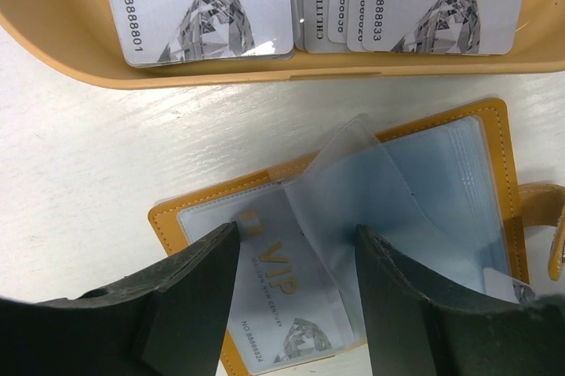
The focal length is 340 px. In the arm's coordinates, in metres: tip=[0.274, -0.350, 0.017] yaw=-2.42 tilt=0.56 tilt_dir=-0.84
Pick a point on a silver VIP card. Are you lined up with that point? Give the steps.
Silver VIP card: pixel (285, 298)
Spot straight below the gripper: (297, 229)
Error right in the image ≈ -0.006 m
Error up in the image ≈ -0.036 m
Image right, in the arm's axes = (cos(yaw), sin(yaw)) = (cos(-2.42), sin(-2.42)) = (-0.751, -0.661)
Image up, in the arm's axes = (-sin(yaw), cos(yaw)) = (0.661, -0.751)
Move = error right × image right + error up × image up = -0.006 × (-0.751, -0.661) + (-0.036) × (0.661, -0.751) = (-0.019, 0.031) m
Goal = tip + move = (0.274, -0.350) + (-0.019, 0.031) = (0.255, -0.319) m
Length of the move = √((-0.019)² + 0.031²) = 0.036 m
Lined up (within 0.02 m)? 0.036 ≥ 0.02, so no
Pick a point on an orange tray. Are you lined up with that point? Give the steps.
Orange tray: pixel (65, 55)
Spot straight below the gripper: (297, 229)
Error right in the image ≈ -0.065 m
Error up in the image ≈ 0.070 m
Image right, in the arm's axes = (cos(yaw), sin(yaw)) = (cos(-2.42), sin(-2.42)) = (-0.751, -0.661)
Image up, in the arm's axes = (-sin(yaw), cos(yaw)) = (0.661, -0.751)
Move = error right × image right + error up × image up = -0.065 × (-0.751, -0.661) + 0.070 × (0.661, -0.751) = (0.095, -0.010) m
Goal = tip + move = (0.274, -0.350) + (0.095, -0.010) = (0.369, -0.360) m
Length of the move = √(0.095² + (-0.010)²) = 0.096 m
Lined up (within 0.02 m)? 0.096 ≥ 0.02, so no
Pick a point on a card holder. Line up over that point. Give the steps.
Card holder: pixel (504, 157)
Spot straight below the gripper: (297, 229)
Error right in the image ≈ 0.087 m
Error up in the image ≈ 0.031 m
Image right, in the arm's axes = (cos(yaw), sin(yaw)) = (cos(-2.42), sin(-2.42)) = (-0.751, -0.661)
Image up, in the arm's axes = (-sin(yaw), cos(yaw)) = (0.661, -0.751)
Move = error right × image right + error up × image up = 0.087 × (-0.751, -0.661) + 0.031 × (0.661, -0.751) = (-0.045, -0.081) m
Goal = tip + move = (0.274, -0.350) + (-0.045, -0.081) = (0.229, -0.431) m
Length of the move = √((-0.045)² + (-0.081)²) = 0.093 m
Lined up before moving (within 0.02 m)? 0.093 ≥ 0.02, so no
